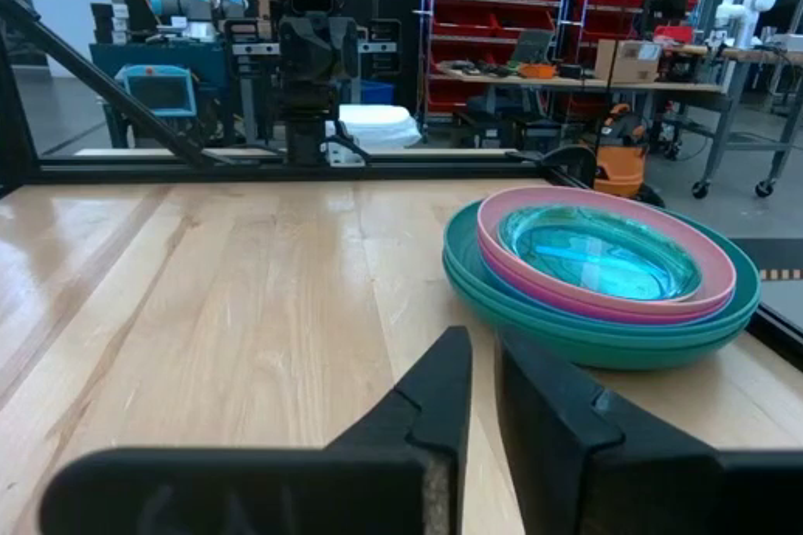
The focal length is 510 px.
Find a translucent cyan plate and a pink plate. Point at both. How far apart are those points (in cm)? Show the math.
Translucent cyan plate: pixel (585, 245), depth ≈ 43.7 cm
Pink plate: pixel (515, 199), depth ≈ 45.8 cm
Offset in the image plane ≈ 7.1 cm
Depth offset = 45.8 − 43.7 = 2.1 cm
Straight-line distance = √(offset in the image plane² + depth offset²) = √(7.1² + 2.1²) = 7.4 cm
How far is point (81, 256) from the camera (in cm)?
47.7
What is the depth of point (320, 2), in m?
0.543
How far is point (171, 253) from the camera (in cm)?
49.4
